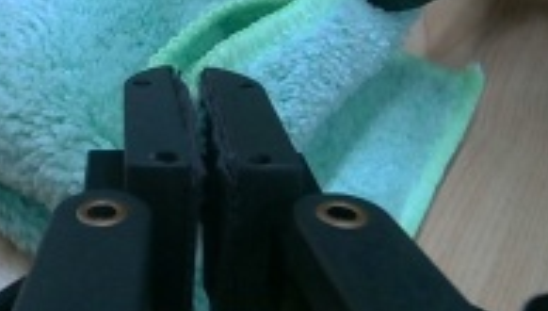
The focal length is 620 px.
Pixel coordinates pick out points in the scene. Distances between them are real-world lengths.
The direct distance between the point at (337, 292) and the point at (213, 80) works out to 0.050 metres.
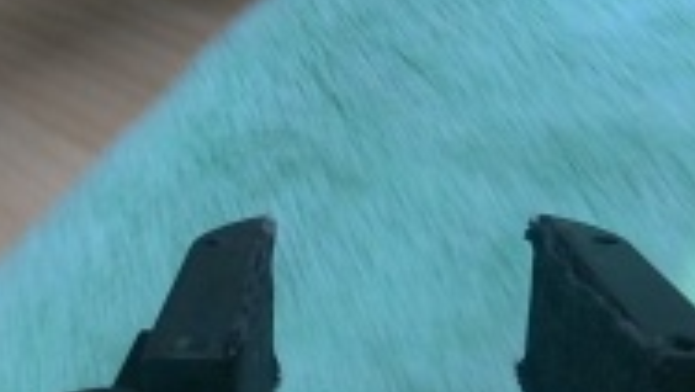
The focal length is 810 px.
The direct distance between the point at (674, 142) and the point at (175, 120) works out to 0.117 metres.
